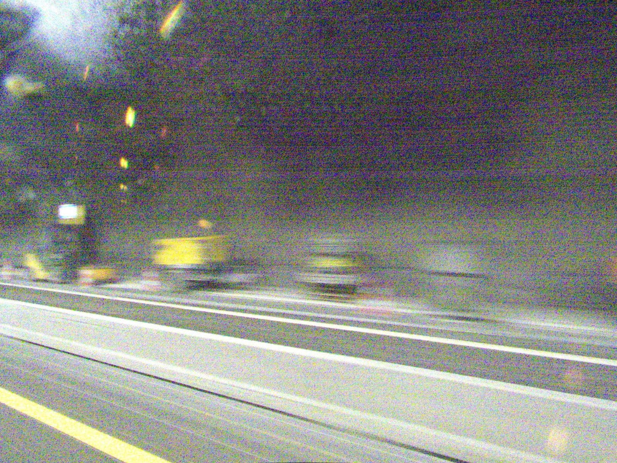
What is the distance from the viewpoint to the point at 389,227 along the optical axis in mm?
10557

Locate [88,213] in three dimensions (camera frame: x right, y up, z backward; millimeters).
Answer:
(-10620, 819, -18112)

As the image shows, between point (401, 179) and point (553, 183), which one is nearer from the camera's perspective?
point (553, 183)

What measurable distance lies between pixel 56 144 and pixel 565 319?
18.9m

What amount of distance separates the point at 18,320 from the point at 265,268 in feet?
24.2

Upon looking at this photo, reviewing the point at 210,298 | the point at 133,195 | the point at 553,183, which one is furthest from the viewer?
the point at 133,195

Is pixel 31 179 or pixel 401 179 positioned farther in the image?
pixel 31 179

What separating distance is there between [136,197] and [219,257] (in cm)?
680

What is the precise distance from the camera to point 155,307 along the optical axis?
871cm

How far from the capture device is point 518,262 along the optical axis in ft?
29.1

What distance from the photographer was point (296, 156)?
1139cm

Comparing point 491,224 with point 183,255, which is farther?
point 183,255

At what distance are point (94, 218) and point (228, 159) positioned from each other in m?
9.24

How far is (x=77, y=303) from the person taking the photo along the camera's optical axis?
9.20m

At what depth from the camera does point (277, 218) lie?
41.0 ft

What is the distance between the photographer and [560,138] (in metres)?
8.19

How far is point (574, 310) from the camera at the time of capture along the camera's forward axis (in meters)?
7.94

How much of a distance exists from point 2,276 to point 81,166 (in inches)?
215

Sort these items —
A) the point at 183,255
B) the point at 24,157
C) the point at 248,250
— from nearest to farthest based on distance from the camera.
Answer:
the point at 183,255 < the point at 248,250 < the point at 24,157

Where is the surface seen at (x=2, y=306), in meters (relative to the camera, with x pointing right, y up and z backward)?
(-5.17, -1.23, -6.29)

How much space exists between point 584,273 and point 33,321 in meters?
10.4

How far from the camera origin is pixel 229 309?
27.8 ft

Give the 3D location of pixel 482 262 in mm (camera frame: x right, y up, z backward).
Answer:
(3407, -594, -7455)
